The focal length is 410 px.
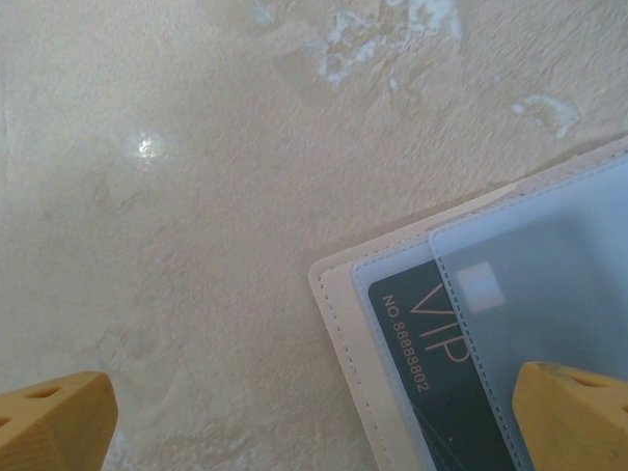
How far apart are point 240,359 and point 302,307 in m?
0.027

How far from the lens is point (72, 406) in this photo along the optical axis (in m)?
0.079

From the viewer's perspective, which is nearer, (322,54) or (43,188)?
(322,54)

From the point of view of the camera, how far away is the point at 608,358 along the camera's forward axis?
9.5 cm

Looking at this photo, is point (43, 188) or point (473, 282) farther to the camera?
point (43, 188)

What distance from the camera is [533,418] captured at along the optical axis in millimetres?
86

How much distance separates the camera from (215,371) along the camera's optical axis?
128 mm

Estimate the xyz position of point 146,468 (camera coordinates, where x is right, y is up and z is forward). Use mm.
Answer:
(-57, -79, 134)

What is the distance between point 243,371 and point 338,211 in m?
0.058

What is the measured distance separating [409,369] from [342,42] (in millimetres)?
97

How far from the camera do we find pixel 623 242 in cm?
9.6

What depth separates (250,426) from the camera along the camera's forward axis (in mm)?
124

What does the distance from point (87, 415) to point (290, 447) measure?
60mm

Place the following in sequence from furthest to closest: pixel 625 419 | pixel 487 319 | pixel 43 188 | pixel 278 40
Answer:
pixel 43 188 > pixel 278 40 > pixel 487 319 > pixel 625 419

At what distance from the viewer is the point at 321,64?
12.3cm

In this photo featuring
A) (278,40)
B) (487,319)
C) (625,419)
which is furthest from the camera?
(278,40)

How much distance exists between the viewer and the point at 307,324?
0.393 feet

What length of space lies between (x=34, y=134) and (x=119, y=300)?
0.258 ft

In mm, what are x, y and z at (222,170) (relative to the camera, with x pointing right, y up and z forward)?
(-30, 21, 131)

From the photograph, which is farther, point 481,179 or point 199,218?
point 199,218

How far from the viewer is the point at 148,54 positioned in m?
0.143

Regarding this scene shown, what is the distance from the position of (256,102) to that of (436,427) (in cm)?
10.9

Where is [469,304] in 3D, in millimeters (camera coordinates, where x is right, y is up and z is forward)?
(40, -18, 105)
